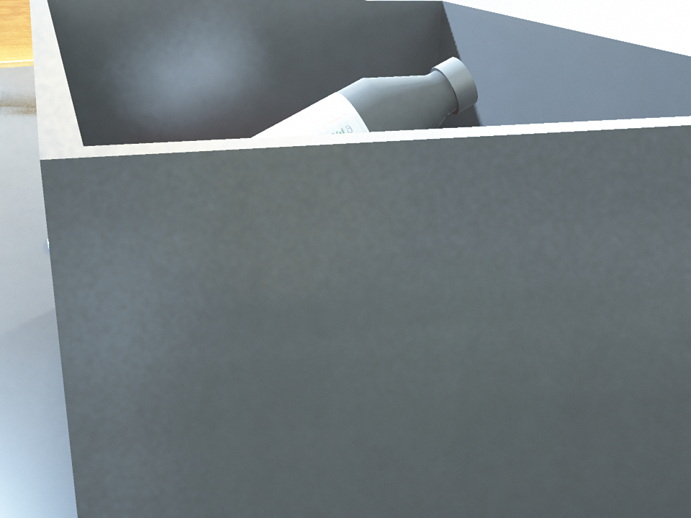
[request] How far away does point (287, 247) sit from the point where this was shot?
[A] 14.1 centimeters [B] 22.1 centimeters [C] 34.6 centimeters
[reply] [B] 22.1 centimeters
[request] Determine whether point (530, 392) or point (147, 141) is closer to the camera.
[A] point (530, 392) [B] point (147, 141)
[reply] [A] point (530, 392)
[request] which of point (111, 480) and point (638, 50) does the camera see from farther away
[A] point (638, 50) [B] point (111, 480)
[reply] [A] point (638, 50)
[request] If you measured from the camera, would point (295, 101) or point (438, 121) be closer?
[A] point (295, 101) [B] point (438, 121)
[reply] [B] point (438, 121)
[request] Distance, point (111, 480) to point (287, 247)?
[A] 3.0 centimeters [B] 8.1 centimeters [C] 4.9 centimeters
[reply] [B] 8.1 centimeters
